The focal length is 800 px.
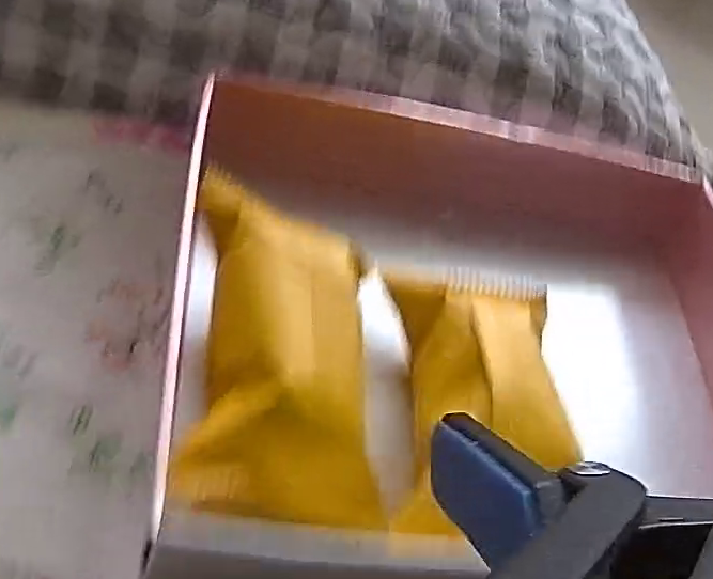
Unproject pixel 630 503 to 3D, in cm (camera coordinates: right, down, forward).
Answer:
(3.5, 2.7, 9.4)

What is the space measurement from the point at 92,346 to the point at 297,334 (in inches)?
3.12

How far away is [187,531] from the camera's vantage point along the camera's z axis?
199 millimetres

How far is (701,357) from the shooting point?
14.14 inches

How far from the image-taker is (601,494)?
97mm

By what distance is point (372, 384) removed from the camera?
11.72 inches

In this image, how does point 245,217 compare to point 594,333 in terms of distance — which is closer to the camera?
point 245,217

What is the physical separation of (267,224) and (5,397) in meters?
0.107

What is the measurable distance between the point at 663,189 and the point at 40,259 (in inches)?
11.40

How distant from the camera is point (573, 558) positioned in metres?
0.083

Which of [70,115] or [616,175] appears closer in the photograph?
[70,115]

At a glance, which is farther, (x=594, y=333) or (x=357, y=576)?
(x=594, y=333)

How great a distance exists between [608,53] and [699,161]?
84 millimetres

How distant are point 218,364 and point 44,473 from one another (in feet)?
0.219

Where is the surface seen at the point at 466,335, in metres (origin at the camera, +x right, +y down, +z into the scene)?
(0.037, 0.016, 0.265)

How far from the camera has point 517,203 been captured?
37.6 centimetres

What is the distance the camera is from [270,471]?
0.756 feet

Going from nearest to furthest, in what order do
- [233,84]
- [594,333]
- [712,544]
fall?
[712,544]
[233,84]
[594,333]

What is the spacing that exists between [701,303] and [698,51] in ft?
4.195

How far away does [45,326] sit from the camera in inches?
10.57

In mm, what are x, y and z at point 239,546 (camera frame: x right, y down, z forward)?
(-29, 68, 202)

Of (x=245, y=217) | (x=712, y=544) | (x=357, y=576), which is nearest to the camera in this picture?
(x=712, y=544)

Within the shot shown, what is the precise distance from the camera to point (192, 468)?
0.221m
